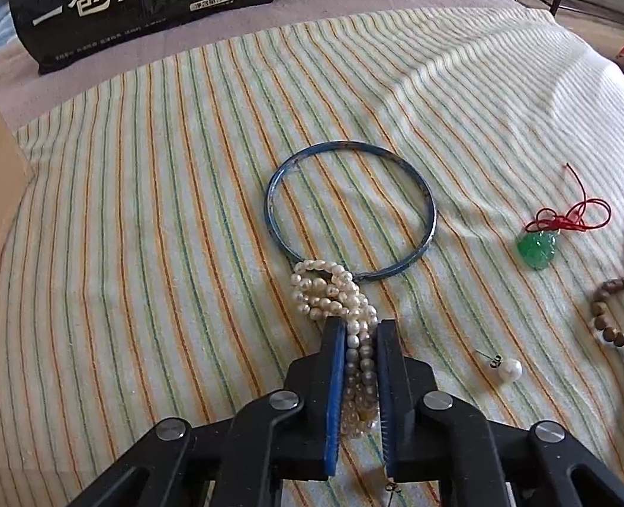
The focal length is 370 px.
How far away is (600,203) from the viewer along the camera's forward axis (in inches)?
5.91

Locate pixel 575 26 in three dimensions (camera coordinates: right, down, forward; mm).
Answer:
(1203, -1069, 1128)

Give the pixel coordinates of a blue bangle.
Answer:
(350, 145)

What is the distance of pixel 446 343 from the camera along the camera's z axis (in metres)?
0.119

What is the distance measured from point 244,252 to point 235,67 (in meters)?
0.131

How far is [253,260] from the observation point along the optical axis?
135 millimetres

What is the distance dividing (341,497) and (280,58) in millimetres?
226

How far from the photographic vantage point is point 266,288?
130 millimetres

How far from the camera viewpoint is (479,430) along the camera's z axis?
2.45 inches

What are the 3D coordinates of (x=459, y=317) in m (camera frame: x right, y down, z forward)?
(0.053, 0.024, 0.123)

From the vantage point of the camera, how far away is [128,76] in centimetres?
20.1

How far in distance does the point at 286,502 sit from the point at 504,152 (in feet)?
0.604

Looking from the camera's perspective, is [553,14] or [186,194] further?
[553,14]

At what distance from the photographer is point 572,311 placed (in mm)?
123

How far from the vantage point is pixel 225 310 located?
0.125m

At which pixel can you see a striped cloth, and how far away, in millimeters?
[149, 219], 145 millimeters

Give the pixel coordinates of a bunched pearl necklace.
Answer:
(327, 287)

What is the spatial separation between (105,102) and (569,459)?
26.4cm

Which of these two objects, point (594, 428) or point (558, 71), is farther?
point (558, 71)
